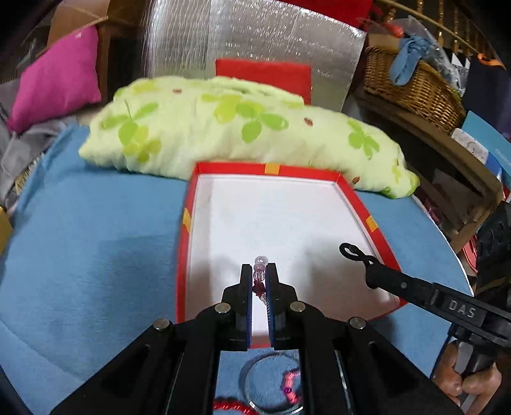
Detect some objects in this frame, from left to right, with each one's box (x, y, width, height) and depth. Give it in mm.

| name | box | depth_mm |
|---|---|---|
| green floral pillow | [79, 76, 340, 122] | 254 |
| white box with red rim | [176, 162, 229, 185] | 277 |

